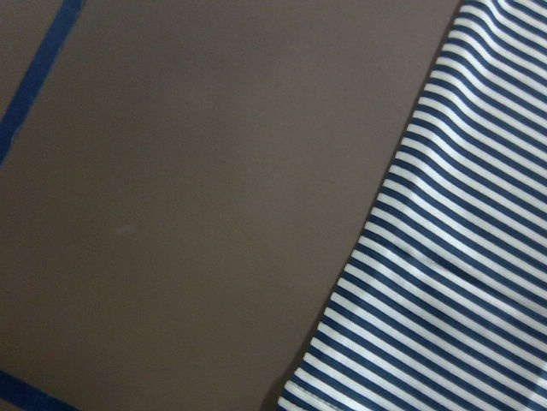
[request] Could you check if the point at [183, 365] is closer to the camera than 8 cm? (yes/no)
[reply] no
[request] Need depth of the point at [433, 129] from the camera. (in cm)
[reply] 16.6 cm
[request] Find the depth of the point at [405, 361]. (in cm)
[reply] 15.7 cm
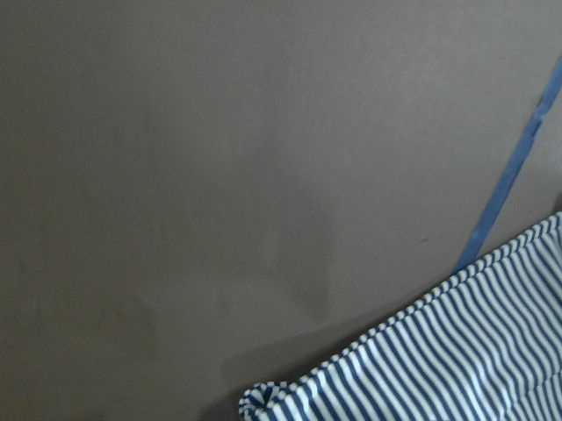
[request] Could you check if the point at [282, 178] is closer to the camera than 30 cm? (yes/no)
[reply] yes
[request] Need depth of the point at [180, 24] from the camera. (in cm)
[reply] 18.2 cm
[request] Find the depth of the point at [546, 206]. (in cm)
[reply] 23.6 cm
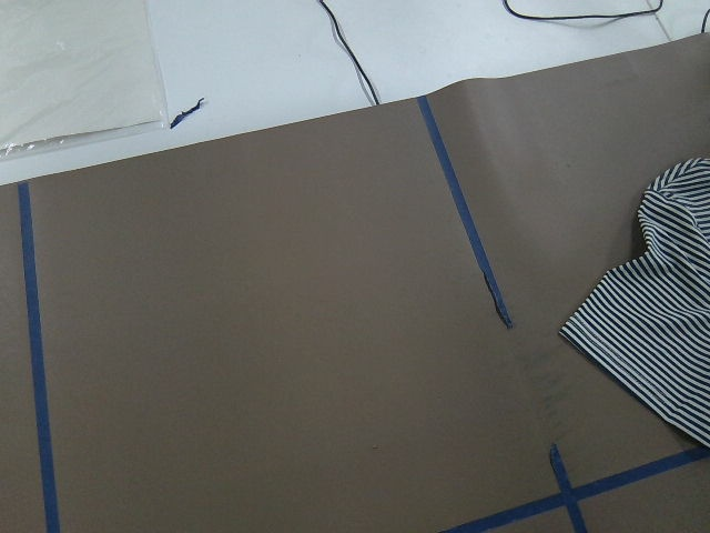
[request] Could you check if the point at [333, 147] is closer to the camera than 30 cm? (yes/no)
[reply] no
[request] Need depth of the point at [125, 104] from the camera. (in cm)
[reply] 63.6 cm
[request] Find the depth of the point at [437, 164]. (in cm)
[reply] 51.2 cm
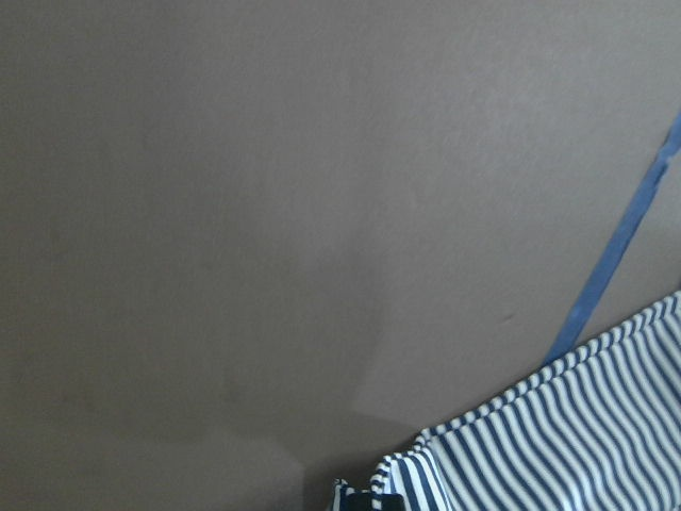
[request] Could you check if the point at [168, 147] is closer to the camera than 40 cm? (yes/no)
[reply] yes
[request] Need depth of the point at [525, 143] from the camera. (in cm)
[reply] 20.2 cm
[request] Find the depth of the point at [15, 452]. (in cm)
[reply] 15.7 cm
